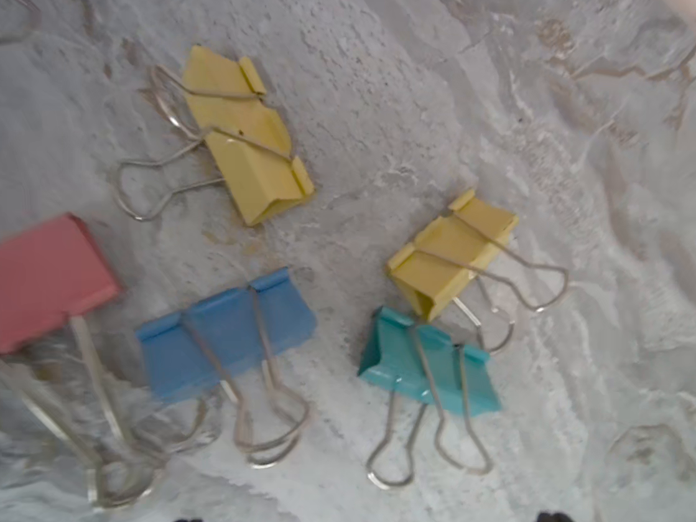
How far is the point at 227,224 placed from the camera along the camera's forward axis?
0.149 metres

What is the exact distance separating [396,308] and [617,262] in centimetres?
12.1

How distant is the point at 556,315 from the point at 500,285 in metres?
0.032

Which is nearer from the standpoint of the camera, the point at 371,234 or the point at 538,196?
the point at 371,234

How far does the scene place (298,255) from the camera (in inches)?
6.06

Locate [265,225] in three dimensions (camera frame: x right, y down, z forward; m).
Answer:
(-0.029, -0.011, 0.153)

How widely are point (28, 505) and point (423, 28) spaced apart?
0.212 m

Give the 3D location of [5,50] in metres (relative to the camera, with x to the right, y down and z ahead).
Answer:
(-0.104, -0.060, 0.139)

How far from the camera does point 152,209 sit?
143 millimetres

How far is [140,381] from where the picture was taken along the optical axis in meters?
0.133

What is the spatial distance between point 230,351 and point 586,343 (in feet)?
0.517

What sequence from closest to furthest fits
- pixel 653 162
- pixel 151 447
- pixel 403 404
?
1. pixel 151 447
2. pixel 403 404
3. pixel 653 162

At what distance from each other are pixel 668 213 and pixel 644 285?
0.043m

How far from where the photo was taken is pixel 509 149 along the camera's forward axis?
18.9cm

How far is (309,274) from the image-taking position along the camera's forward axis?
0.154 m

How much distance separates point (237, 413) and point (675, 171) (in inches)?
9.71

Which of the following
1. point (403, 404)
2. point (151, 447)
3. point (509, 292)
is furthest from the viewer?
point (509, 292)

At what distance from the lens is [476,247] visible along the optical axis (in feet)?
0.521

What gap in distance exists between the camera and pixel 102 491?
126 mm

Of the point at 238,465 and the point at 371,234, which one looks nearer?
the point at 238,465

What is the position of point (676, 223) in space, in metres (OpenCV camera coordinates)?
(0.175, -0.019, 0.214)

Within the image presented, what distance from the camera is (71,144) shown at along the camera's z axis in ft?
0.457

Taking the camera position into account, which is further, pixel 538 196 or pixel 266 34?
pixel 538 196
